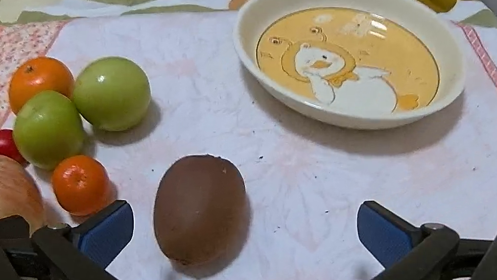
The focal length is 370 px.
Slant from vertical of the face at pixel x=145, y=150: 90°
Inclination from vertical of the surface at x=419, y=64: 86°
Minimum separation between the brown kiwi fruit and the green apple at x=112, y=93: 5.9 cm
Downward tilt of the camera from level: 50°
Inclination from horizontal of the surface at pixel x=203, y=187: 6°
